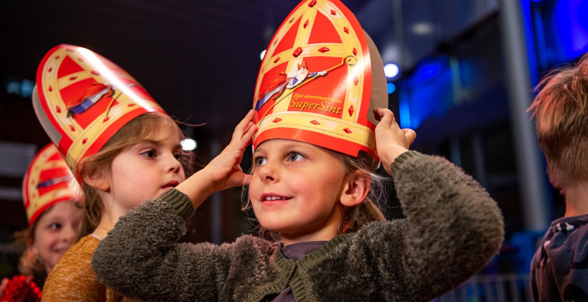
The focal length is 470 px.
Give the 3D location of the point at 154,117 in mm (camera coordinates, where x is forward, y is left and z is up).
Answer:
(1451, 429, 104)

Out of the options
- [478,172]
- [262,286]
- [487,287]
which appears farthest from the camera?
[478,172]

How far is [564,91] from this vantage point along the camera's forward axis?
1296 mm

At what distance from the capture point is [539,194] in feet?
12.2

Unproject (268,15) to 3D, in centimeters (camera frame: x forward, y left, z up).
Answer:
(527, 29, 151)

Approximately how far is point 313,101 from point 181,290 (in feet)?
1.67

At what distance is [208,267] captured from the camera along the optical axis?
1.08 meters

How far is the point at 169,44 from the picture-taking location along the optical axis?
5.75 metres

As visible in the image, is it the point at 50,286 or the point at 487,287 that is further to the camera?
the point at 487,287

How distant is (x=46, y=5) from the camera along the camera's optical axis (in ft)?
15.7

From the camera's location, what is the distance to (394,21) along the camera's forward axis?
18.6 ft

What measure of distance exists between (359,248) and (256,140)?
0.36 m

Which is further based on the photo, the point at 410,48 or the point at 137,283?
the point at 410,48

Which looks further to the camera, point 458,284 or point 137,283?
point 137,283

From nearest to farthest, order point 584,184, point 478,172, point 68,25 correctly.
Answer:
point 584,184
point 68,25
point 478,172

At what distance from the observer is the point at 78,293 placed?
3.75 ft

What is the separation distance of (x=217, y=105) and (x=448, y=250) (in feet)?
23.0

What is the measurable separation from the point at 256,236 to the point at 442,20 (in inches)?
188

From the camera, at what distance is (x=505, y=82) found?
16.3 feet

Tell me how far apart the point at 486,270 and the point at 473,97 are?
6.59 feet

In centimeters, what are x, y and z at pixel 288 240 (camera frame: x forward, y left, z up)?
(107, 1, -20)

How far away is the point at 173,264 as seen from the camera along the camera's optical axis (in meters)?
1.04

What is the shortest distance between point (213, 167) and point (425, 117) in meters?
5.26
